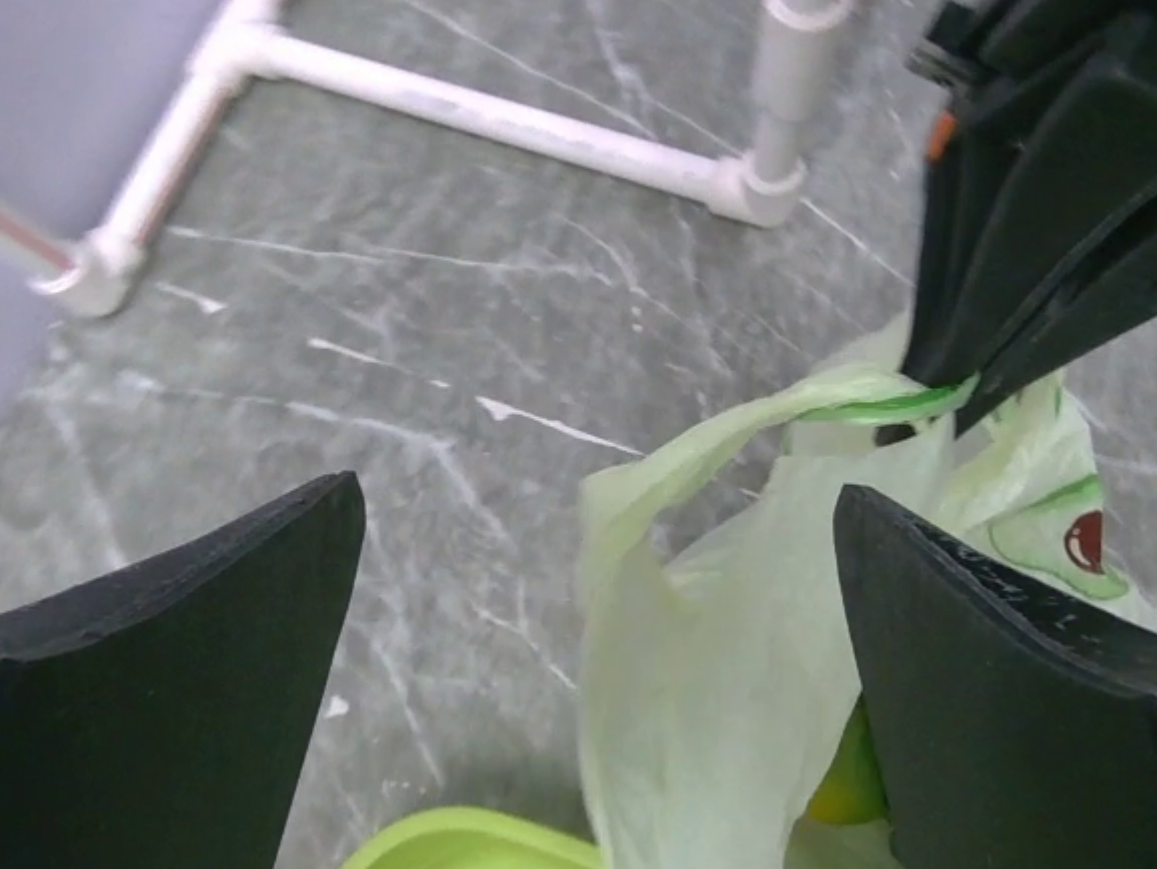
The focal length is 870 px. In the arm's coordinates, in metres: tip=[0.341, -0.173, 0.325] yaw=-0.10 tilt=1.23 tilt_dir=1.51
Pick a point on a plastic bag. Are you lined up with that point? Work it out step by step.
Plastic bag: pixel (719, 673)
Where the gripper would land if lowered vertically: (626, 546)
Error right in the picture ≈ 0.019 m
Error up in the picture ≈ -0.026 m
Picture right, in the arm's axes = (cos(yaw), sin(yaw)) = (cos(-0.10), sin(-0.10)) = (0.995, -0.100)
Picture up, in the arm's axes = (-sin(yaw), cos(yaw)) = (0.100, 0.995)
Move = error right × picture right + error up × picture up = 0.019 × (0.995, -0.100) + (-0.026) × (0.100, 0.995) = (0.016, -0.028) m
Goal = tip + move = (0.341, -0.173) + (0.016, -0.028) = (0.357, -0.201) m
Length of the move = √(0.016² + (-0.028)²) = 0.032 m
Lined up (within 0.02 m)? 0.032 ≥ 0.02, so no
